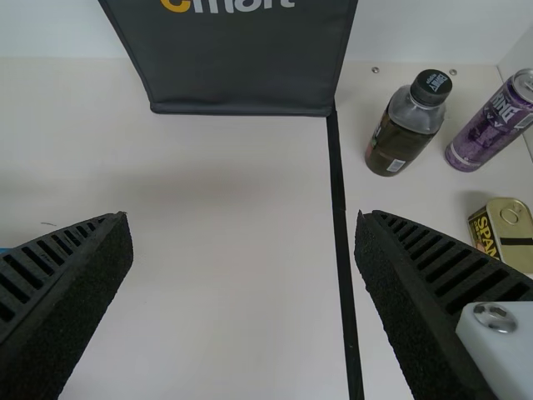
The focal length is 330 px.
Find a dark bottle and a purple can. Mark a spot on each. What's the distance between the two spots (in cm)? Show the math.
Dark bottle: pixel (404, 125), depth ≈ 39.2 cm
Purple can: pixel (495, 121), depth ≈ 40.7 cm
Offset across the image ≈ 12.3 cm
Depth offset = 40.7 - 39.2 = 1.5 cm
Distance = √(offset across the image² + depth offset²) = √(12.3² + 1.5²) = 12.4 cm
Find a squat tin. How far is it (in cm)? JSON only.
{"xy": [504, 234], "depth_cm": 41.2}
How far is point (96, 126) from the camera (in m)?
0.529
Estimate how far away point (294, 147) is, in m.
0.516
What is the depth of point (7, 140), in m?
0.516
